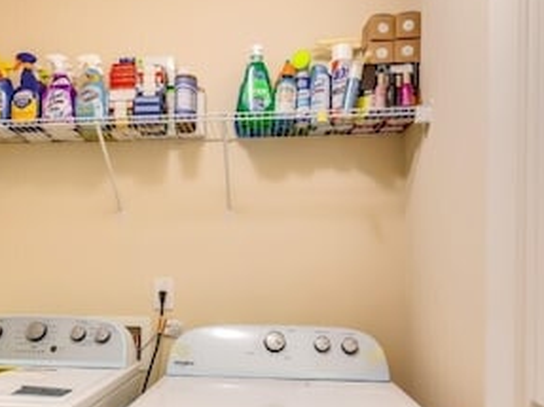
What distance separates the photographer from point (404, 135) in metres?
2.22

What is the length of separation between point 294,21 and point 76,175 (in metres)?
1.02

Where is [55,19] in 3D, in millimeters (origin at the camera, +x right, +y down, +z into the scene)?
(-862, -725, 2267)

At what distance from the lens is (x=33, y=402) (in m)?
1.23

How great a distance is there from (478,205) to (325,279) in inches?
33.4

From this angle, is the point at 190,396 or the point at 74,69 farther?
the point at 74,69

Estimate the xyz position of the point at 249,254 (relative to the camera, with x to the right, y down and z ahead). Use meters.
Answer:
(-0.09, 0.20, 2.18)

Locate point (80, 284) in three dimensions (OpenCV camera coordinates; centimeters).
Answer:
(-75, 32, 216)

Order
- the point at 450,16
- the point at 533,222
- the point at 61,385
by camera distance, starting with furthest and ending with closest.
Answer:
the point at 450,16 → the point at 61,385 → the point at 533,222

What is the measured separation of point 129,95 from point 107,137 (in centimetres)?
23

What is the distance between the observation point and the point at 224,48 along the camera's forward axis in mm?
2243

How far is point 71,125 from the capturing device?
1967 millimetres

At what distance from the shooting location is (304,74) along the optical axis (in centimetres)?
202

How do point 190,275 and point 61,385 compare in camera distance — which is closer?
point 61,385

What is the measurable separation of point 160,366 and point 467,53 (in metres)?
1.44

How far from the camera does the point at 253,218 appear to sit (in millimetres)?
2201

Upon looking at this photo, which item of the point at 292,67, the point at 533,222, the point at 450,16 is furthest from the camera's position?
the point at 292,67

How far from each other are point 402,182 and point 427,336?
0.61 metres

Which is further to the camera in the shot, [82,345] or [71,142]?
[71,142]

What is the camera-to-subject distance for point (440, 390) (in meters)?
1.68

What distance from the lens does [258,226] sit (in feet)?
7.21

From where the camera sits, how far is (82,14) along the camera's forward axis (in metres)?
2.27

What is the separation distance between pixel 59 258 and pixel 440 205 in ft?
4.60
